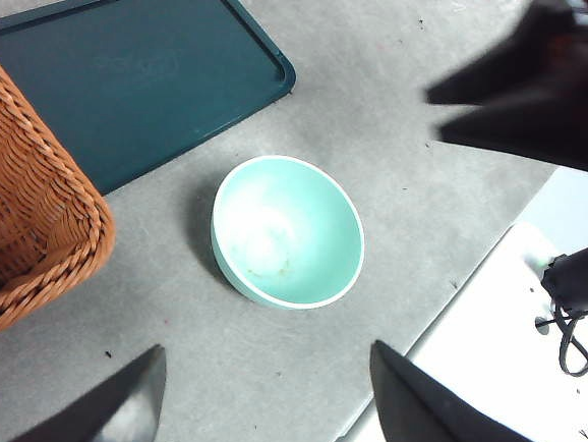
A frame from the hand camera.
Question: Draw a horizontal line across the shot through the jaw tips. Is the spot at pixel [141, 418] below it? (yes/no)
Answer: Yes.

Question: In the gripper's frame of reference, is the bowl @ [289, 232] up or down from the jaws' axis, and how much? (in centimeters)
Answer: It's 6.0 cm down in the gripper's frame.

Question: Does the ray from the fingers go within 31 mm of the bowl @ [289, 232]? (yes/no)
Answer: No

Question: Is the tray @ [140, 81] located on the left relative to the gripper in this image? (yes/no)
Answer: Yes

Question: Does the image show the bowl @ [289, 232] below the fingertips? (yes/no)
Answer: No.

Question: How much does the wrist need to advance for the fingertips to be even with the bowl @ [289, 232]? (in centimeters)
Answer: The bowl @ [289, 232] is 27.5 cm ahead.

